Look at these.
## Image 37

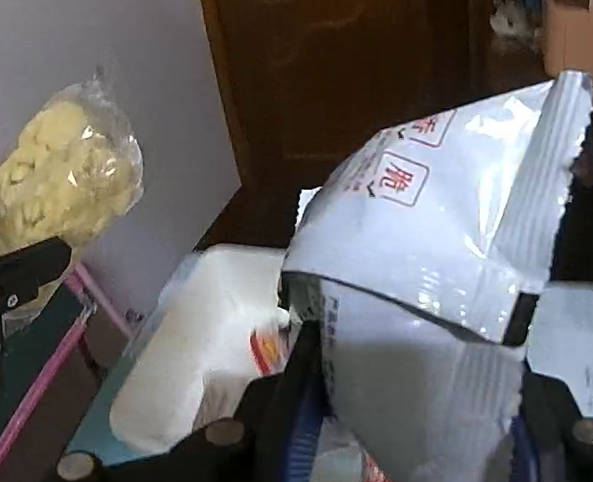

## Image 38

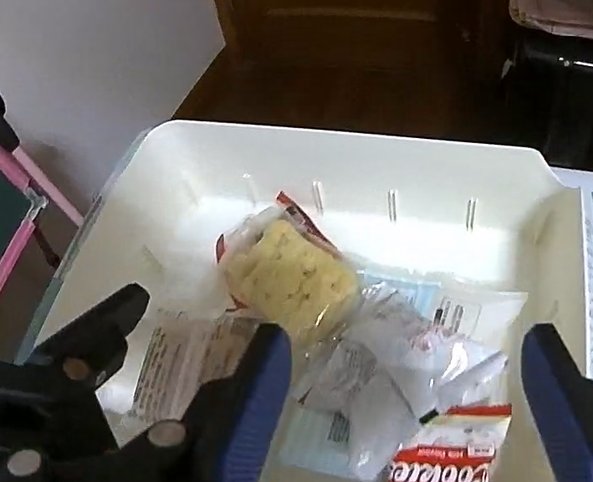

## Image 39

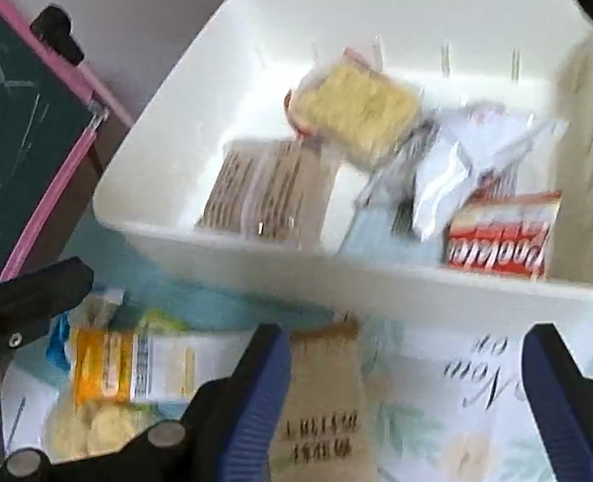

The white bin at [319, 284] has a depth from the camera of 0.29m.
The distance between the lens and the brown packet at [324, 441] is 0.27m.
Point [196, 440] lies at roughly 0.08m from the camera.
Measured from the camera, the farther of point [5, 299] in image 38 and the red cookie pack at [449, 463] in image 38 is point [5, 299] in image 38.
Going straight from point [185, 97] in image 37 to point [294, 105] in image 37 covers 0.38m.
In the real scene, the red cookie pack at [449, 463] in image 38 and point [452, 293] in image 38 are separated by 0.11m, point to point.
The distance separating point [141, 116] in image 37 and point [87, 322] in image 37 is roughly 0.73m.
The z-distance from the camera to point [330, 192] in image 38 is 0.39m.
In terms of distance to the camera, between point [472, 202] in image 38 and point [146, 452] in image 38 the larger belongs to point [472, 202] in image 38.
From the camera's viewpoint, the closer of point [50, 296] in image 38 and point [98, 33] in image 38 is point [50, 296] in image 38.
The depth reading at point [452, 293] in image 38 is 0.32m.
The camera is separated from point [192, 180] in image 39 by 0.41m.
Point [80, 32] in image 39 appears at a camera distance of 1.01m.
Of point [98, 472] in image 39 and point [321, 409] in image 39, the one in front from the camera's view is point [98, 472] in image 39.
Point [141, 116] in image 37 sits 1.40m from the camera.
